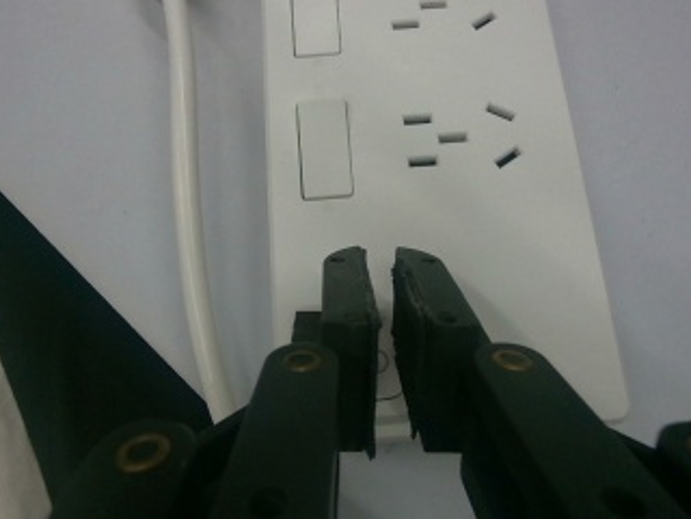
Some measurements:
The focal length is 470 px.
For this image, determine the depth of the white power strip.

Roughly 0.129 metres from the viewpoint.

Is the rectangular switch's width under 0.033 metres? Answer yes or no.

yes

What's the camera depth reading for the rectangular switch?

Maybe 0.130 metres.

